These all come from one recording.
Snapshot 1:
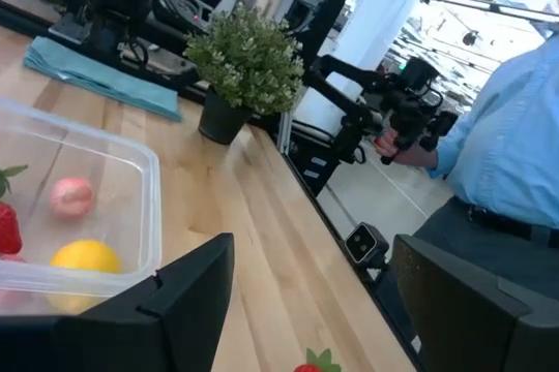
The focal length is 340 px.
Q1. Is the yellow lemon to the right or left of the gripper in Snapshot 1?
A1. Left.

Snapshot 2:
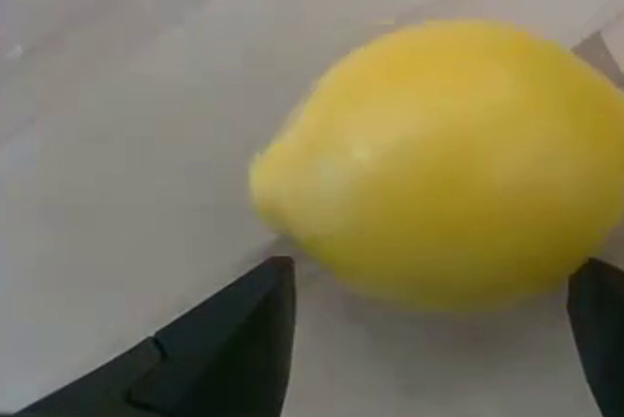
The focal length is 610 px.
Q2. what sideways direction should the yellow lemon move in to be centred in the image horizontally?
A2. Left.

